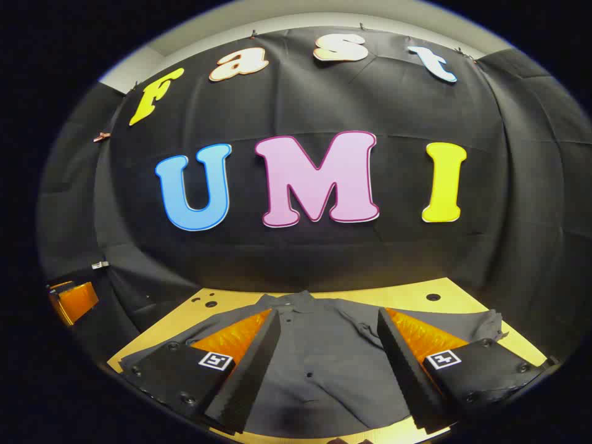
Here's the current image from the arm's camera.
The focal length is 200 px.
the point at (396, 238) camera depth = 66.7 centimeters
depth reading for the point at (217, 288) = 84.3 centimeters
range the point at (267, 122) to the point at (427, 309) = 92.4 centimeters
